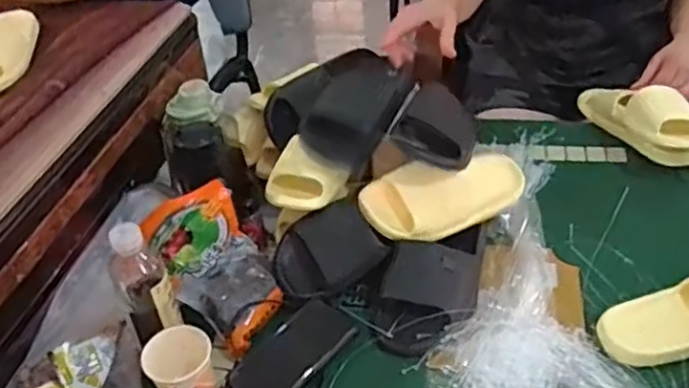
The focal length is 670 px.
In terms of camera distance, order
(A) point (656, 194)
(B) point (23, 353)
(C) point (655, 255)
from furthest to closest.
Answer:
(A) point (656, 194) > (C) point (655, 255) > (B) point (23, 353)

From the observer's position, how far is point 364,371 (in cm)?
77.2

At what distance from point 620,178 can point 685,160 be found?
102mm

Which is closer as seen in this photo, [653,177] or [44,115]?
[44,115]

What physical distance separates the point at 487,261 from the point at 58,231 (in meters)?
0.551

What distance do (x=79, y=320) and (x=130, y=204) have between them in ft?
0.559

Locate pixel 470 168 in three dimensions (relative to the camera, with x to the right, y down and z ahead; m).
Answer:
(0.179, -0.036, 0.942)

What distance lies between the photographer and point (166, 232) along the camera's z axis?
2.848 ft

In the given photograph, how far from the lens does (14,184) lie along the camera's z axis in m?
0.720

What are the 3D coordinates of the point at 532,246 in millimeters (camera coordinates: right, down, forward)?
(255, 71, 903)

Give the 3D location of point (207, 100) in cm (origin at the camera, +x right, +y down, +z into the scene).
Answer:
(-19.3, -13.1, 93.7)

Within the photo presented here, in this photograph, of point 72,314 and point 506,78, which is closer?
point 72,314

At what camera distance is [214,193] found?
880 mm

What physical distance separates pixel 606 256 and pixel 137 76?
689 millimetres

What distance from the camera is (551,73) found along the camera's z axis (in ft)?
4.189

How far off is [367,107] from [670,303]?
0.456m

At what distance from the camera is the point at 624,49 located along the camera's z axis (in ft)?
4.009

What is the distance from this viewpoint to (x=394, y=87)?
93.8 centimetres

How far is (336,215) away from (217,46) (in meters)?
0.833

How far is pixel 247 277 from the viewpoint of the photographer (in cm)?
91.0

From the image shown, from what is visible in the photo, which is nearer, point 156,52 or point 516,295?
point 516,295

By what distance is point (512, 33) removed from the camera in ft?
4.280

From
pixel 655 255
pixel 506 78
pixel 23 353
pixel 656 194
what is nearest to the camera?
pixel 23 353
